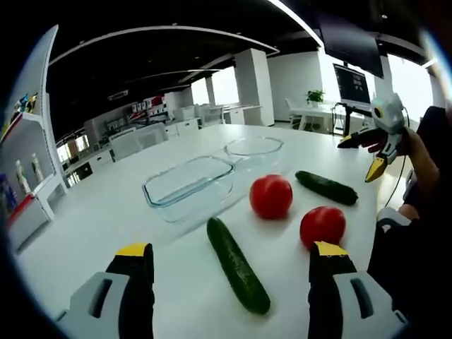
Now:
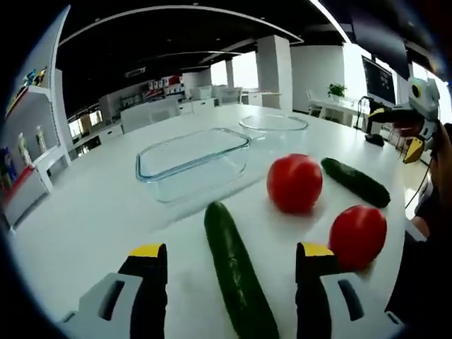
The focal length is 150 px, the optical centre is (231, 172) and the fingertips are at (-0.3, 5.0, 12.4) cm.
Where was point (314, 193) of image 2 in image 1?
[286, 202]
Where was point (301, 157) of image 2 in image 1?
[274, 176]
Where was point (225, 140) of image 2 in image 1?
[214, 167]
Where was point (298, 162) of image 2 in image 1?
[271, 180]
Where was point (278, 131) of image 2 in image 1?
[257, 154]
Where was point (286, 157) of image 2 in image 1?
[262, 178]
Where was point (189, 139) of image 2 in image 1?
[184, 167]
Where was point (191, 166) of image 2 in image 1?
[191, 192]
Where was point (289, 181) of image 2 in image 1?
[266, 195]
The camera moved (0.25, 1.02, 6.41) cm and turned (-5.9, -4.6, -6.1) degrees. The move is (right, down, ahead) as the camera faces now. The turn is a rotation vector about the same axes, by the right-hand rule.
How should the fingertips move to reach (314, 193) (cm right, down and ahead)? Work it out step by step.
Same point in image 1: (286, 202)
Lens distortion: too large to triangulate
Depth by eye ≈ 15.3 cm
Right of the camera ≈ 9.7 cm
Down from the camera ≈ 2.4 cm
Offset = (right, down, depth) − fingertips = (9.7, 2.4, 15.3) − (-0.3, 5.0, 12.4) = (10.0, -2.6, 2.9) cm
Between the fingers? no
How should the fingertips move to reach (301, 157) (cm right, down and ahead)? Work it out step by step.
Same point in image 1: (274, 176)
Lens distortion: too large to triangulate
Depth by eye ≈ 16.7 cm
Right of the camera ≈ 8.6 cm
Down from the camera ≈ -1.8 cm
Offset = (right, down, depth) − fingertips = (8.6, -1.8, 16.7) − (-0.3, 5.0, 12.4) = (8.9, -6.8, 4.3) cm
Between the fingers? no
